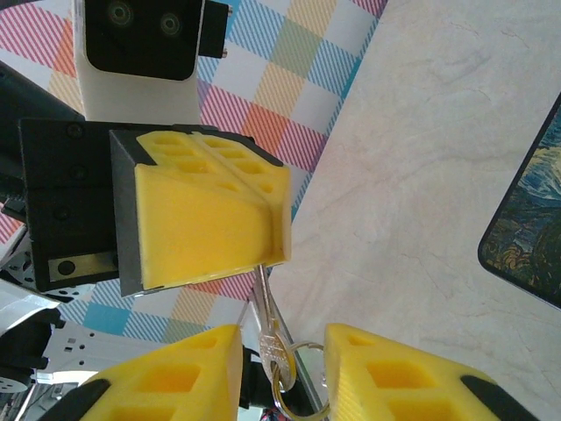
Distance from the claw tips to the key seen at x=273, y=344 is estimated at 2 millimetres.
